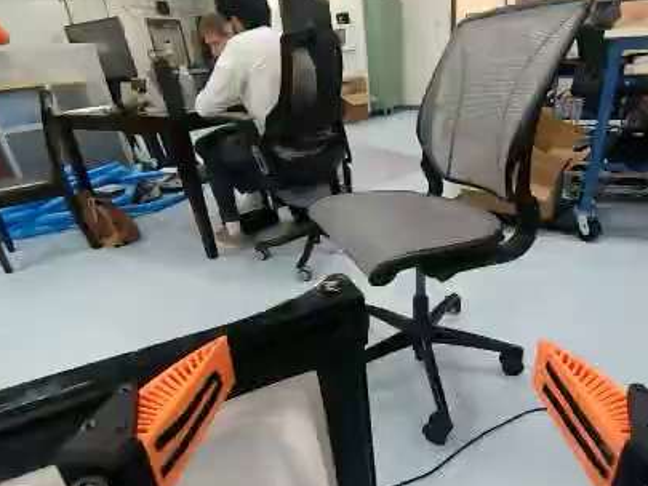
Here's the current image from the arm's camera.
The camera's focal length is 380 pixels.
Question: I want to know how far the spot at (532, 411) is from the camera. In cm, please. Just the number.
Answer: 101.3

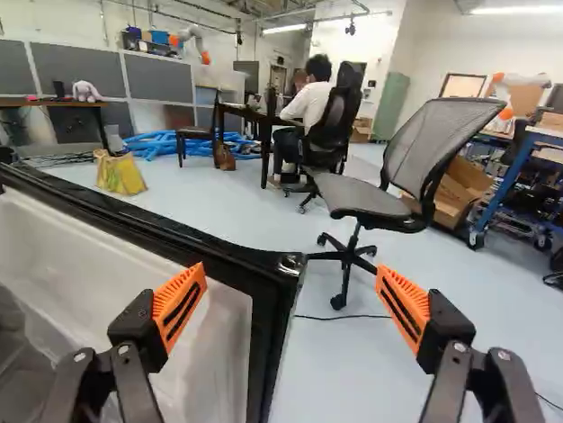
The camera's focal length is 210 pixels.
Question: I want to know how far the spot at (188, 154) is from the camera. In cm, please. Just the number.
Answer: 325.8

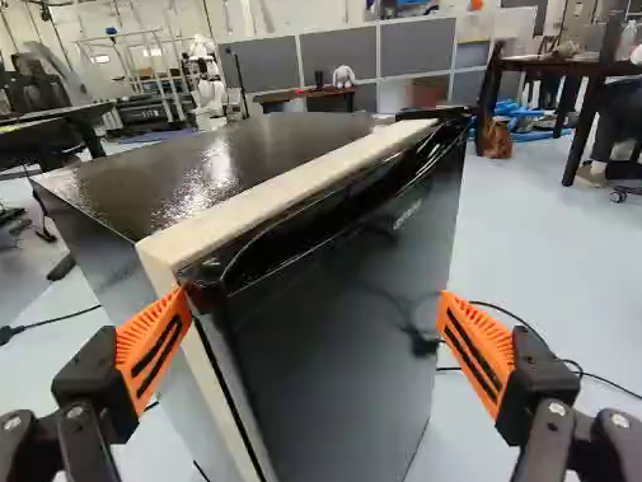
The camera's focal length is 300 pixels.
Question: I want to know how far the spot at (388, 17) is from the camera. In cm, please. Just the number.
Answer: 311.1

